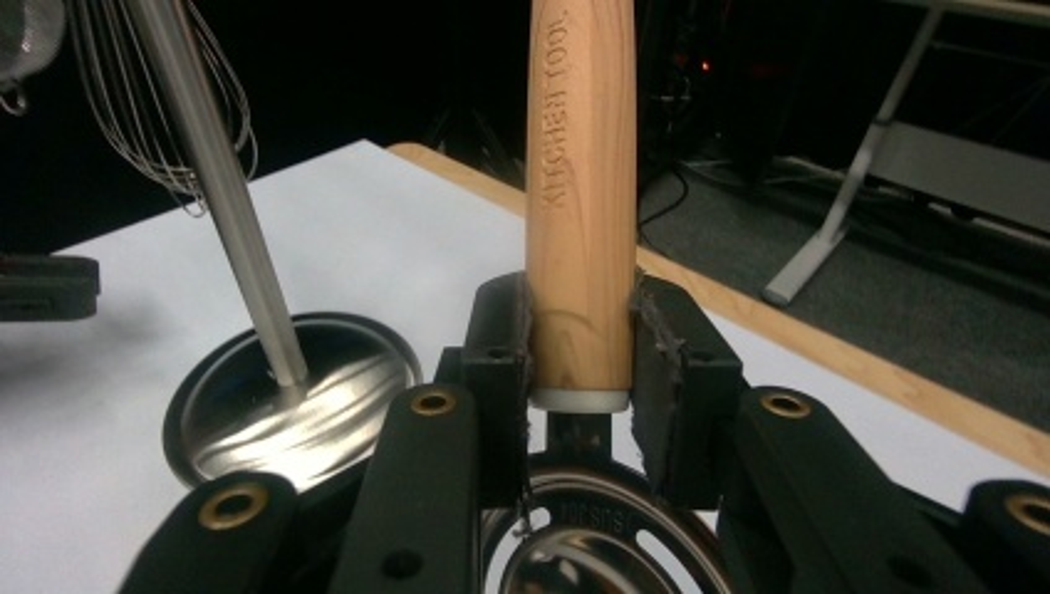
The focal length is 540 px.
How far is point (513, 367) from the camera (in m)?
0.076
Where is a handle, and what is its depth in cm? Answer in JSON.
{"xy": [578, 196], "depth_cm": 10.2}
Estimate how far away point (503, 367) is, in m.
0.076
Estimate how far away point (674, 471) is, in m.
0.078
